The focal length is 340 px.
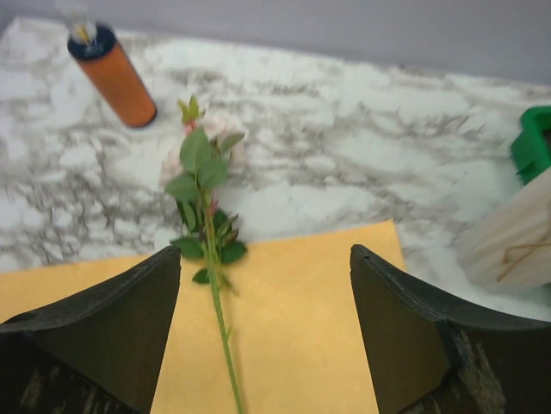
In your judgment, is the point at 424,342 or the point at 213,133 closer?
the point at 424,342

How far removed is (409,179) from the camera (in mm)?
434

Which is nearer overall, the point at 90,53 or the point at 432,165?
the point at 90,53

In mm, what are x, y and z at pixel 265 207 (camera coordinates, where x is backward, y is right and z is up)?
(-432, -16, 2)

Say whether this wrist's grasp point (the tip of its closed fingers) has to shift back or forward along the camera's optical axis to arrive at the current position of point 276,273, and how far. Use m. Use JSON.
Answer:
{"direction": "forward", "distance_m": 0.248}

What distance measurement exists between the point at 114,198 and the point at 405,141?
0.400m

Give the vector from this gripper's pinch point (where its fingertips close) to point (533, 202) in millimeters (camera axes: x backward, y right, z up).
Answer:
(-108, 203, 25)

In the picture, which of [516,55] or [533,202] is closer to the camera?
[533,202]

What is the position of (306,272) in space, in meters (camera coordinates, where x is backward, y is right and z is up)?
(-0.395, 0.033, -0.075)

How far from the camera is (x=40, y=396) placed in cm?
6.4

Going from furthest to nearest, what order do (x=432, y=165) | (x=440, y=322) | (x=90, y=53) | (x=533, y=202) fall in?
(x=432, y=165) → (x=90, y=53) → (x=533, y=202) → (x=440, y=322)

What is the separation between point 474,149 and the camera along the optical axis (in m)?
0.444

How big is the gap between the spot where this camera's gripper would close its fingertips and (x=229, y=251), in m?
0.250

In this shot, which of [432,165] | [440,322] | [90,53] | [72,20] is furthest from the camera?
[432,165]

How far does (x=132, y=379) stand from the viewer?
0.099 m

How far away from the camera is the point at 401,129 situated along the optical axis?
465 mm

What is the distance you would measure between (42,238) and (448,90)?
597 mm

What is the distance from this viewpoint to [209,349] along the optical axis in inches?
14.49

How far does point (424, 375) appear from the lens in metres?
0.073

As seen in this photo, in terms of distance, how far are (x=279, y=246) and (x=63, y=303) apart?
32.9cm

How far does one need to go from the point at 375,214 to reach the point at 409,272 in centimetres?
7.9

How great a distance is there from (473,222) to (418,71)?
9.72 inches

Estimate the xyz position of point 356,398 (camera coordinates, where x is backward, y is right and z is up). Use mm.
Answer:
(-340, 80, -192)

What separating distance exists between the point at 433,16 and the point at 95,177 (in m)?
0.505

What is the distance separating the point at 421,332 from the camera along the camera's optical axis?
0.243 feet

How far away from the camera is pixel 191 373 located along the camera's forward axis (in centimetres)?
35.9

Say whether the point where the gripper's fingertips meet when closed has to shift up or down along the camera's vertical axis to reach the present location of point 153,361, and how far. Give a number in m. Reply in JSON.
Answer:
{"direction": "down", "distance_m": 0.033}
